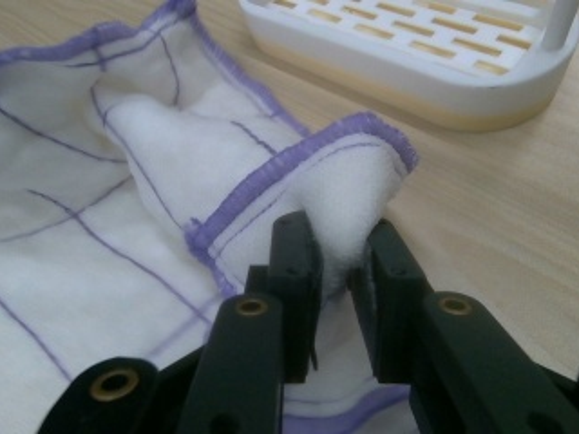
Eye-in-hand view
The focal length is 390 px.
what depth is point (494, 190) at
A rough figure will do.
Its depth is about 6 inches.

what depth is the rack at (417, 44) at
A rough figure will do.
Its depth is about 7 inches.

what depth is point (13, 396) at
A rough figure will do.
Its depth is about 5 inches.

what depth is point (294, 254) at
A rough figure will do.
Its depth is about 3 inches.

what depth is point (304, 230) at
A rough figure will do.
Its depth is about 4 inches.

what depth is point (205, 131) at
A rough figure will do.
Its depth is about 7 inches.

